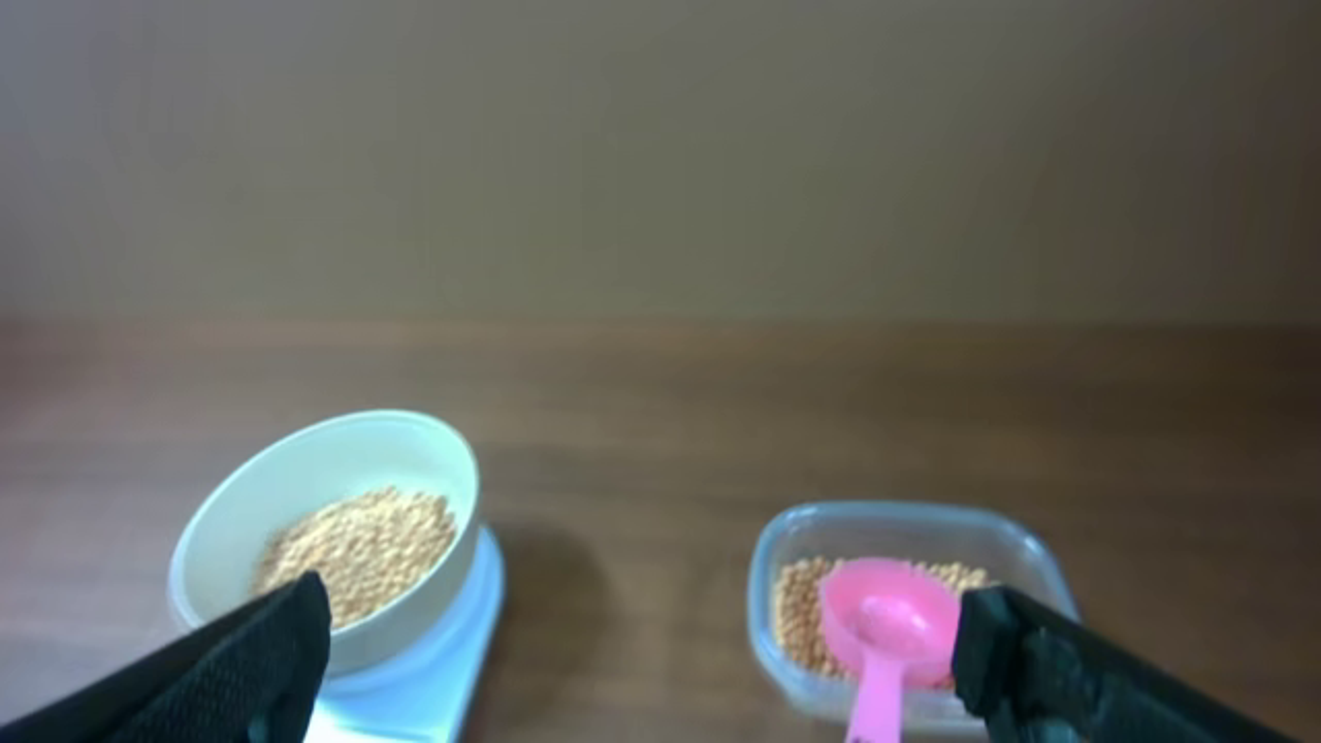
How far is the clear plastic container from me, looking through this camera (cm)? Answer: The clear plastic container lies at roughly 37.1 cm from the camera.
